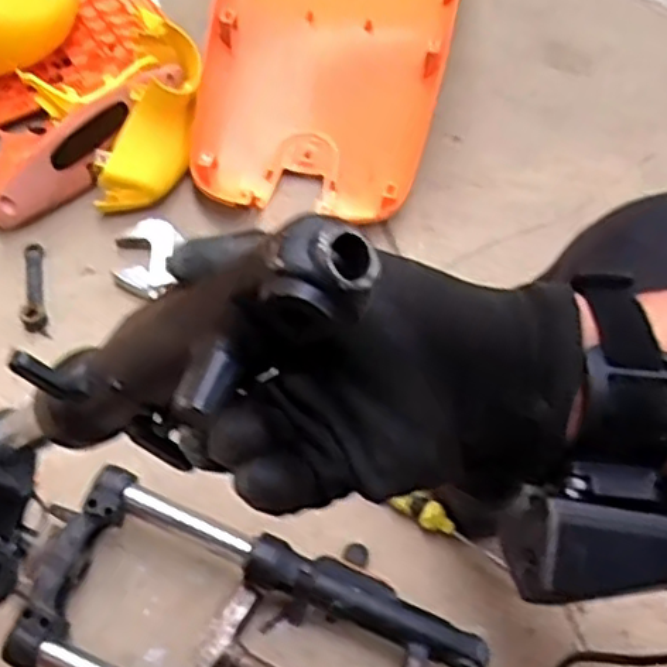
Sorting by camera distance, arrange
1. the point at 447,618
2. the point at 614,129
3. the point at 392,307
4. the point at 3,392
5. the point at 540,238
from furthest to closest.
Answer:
1. the point at 614,129
2. the point at 540,238
3. the point at 3,392
4. the point at 447,618
5. the point at 392,307

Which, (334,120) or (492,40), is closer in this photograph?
(334,120)

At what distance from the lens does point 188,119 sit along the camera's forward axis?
95.8cm

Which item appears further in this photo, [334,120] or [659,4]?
[659,4]

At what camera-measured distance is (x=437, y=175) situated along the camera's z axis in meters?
1.062

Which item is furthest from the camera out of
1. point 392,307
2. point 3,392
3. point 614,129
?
point 614,129

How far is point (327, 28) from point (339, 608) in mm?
761

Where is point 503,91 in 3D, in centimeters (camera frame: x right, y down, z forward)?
(24.4, -34.8, 115.9)

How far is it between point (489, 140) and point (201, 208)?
40.6 centimetres

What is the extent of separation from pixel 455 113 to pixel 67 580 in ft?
2.503

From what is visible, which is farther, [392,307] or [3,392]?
[3,392]

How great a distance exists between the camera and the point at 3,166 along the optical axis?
3.223ft

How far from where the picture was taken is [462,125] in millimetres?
1108

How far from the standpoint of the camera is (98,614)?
0.727 metres

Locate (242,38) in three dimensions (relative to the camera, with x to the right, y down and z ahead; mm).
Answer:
(-121, -391, 1057)

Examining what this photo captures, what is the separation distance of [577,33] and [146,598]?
1.018 meters

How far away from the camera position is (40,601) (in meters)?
0.698

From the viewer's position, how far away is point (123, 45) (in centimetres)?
116.1

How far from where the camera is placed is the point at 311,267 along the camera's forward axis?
0.690ft

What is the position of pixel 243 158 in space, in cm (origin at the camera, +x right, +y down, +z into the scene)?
(-11.5, -22.5, 103.4)

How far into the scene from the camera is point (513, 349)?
27.2 centimetres

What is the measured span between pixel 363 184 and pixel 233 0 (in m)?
0.321

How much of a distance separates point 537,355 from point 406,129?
78.4 centimetres
